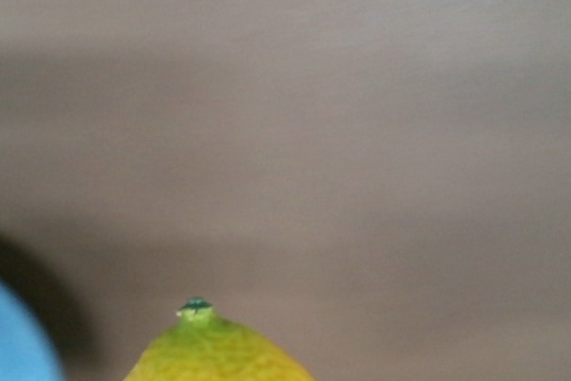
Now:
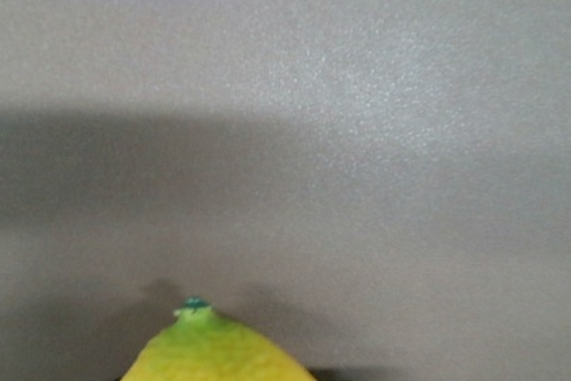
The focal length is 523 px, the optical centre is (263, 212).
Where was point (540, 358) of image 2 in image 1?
out of view
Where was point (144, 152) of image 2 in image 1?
out of view
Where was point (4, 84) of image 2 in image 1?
out of view
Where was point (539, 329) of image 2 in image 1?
out of view
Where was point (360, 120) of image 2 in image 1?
out of view
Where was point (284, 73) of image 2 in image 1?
out of view
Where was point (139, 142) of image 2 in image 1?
out of view
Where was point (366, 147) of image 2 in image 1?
out of view
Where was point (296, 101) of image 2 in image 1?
out of view
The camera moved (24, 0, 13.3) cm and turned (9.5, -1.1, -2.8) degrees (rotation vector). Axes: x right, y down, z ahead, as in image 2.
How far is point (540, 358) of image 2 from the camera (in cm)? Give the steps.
Match in image 1: out of view, so can't triangulate
Depth by eye ≈ 15.5 cm
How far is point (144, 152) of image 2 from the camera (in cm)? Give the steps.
Match in image 1: out of view, so can't triangulate
Depth by eye ≈ 13.8 cm
